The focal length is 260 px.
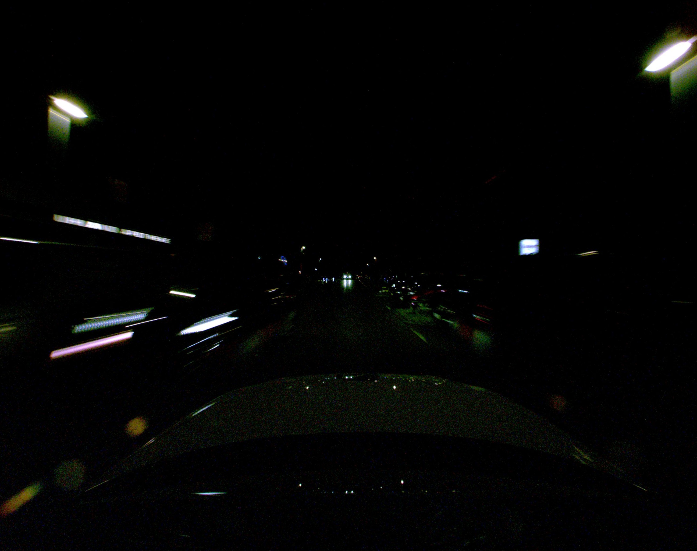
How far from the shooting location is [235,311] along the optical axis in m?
3.88

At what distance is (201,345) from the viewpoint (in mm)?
3323

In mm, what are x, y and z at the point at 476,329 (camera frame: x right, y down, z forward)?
(1760, 787, 3728)

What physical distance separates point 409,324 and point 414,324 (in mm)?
150

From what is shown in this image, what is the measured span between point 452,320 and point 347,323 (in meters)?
3.87

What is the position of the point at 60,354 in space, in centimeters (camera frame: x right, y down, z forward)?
(-381, 104, 340)

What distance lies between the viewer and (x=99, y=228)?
1223 centimetres

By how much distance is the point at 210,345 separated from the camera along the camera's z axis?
3403 millimetres

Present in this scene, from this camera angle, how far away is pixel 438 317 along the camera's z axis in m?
6.76

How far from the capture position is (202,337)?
3376 mm

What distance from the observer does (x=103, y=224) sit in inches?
492

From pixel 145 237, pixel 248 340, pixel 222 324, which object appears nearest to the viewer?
pixel 222 324

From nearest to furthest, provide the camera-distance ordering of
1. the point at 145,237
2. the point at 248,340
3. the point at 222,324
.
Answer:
1. the point at 222,324
2. the point at 248,340
3. the point at 145,237

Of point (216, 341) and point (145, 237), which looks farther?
point (145, 237)

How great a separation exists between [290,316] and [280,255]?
95.7 feet

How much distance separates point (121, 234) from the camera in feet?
44.1

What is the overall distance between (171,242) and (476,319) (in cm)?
1948

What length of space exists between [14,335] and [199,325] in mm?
1810

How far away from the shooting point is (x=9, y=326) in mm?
2894

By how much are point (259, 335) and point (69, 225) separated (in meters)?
13.0

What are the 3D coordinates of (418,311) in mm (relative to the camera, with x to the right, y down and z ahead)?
(2436, 1391, 9833)

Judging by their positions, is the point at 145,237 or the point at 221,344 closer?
the point at 221,344
